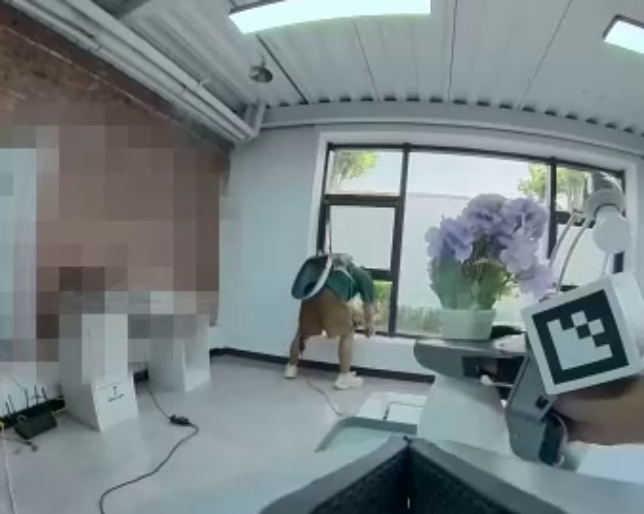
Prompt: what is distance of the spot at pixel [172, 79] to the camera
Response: Close to 2.237 m.

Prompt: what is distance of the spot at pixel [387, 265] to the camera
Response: Close to 3.099 m.

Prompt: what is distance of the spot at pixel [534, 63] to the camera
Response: Close to 1.701 m.

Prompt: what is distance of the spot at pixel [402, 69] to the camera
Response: Close to 2.309 m.

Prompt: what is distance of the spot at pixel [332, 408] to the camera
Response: Close to 2.080 m.

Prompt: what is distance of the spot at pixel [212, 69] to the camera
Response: Close to 2.655 m.

